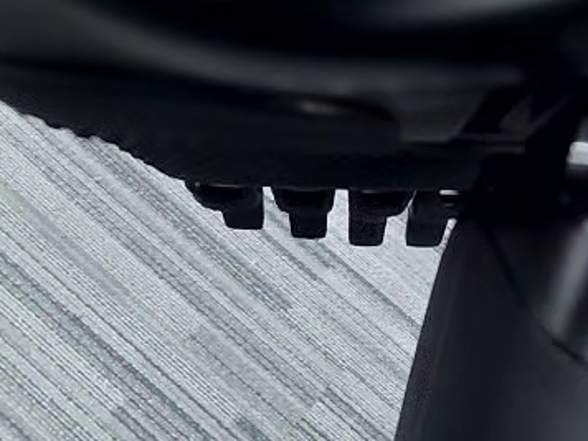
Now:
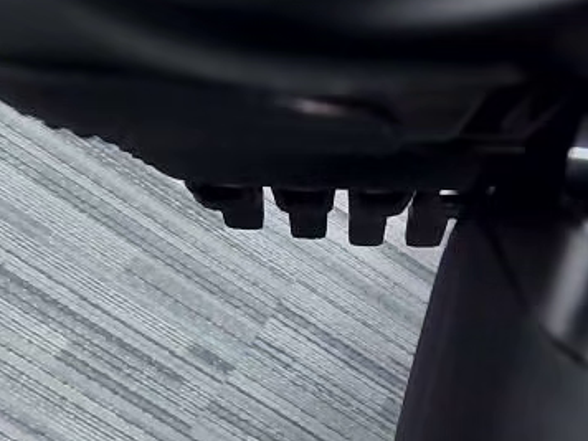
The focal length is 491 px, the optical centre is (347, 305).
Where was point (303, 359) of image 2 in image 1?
out of view
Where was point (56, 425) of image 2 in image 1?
out of view
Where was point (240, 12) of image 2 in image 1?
on the gripper
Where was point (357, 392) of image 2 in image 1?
out of view
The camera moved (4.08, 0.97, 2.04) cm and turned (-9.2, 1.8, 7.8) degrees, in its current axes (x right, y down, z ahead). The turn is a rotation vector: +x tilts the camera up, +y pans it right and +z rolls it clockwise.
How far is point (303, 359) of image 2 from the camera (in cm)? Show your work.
Match in image 1: out of view, so can't triangulate
Estimated depth: about 52.2 cm
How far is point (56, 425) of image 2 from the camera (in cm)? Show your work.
Match in image 1: out of view, so can't triangulate
Estimated depth: about 46.0 cm
